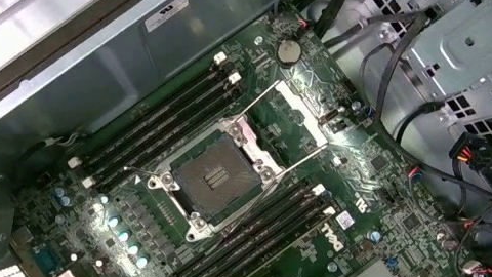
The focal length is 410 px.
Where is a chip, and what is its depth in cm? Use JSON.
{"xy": [216, 177], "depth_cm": 34.4}
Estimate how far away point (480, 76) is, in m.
0.27
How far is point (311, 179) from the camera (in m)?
0.33
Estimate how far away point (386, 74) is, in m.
0.29
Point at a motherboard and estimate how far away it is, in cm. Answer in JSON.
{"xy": [250, 170], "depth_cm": 34.3}
